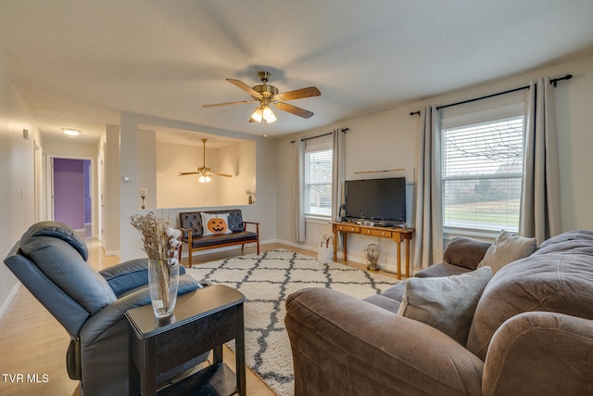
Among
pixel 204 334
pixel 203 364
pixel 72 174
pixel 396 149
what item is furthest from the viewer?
pixel 72 174

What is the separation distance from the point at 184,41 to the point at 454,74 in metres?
2.70

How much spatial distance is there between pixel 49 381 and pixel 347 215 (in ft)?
12.2

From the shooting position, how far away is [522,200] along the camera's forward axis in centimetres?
273

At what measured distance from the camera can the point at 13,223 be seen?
2982 millimetres

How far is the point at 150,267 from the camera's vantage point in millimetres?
1215

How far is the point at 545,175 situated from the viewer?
2.58m

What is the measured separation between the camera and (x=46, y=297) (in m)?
1.25

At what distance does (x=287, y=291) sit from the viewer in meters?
3.09

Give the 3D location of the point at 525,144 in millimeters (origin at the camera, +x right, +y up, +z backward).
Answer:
(2375, 557, -2719)

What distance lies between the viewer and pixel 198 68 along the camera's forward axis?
262cm

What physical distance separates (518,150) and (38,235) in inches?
163

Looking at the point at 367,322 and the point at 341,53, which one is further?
the point at 341,53

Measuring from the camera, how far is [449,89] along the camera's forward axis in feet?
10.5

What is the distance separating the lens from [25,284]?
121 centimetres

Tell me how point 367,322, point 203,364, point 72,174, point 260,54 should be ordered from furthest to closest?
point 72,174 > point 260,54 > point 203,364 > point 367,322

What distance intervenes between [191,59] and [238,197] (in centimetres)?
422

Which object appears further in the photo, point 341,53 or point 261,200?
point 261,200

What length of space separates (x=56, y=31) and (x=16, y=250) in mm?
1789

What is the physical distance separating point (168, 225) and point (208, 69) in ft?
6.61

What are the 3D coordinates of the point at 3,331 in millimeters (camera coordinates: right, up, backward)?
(-2523, -1148, -2258)

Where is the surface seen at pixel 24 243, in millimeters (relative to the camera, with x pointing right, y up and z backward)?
(-1359, -227, -1312)
